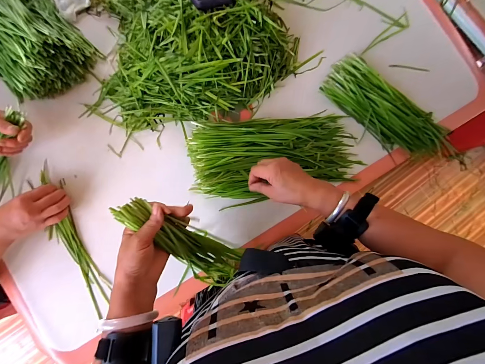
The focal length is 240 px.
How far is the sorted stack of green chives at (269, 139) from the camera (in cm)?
51.8
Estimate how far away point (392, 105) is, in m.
0.55
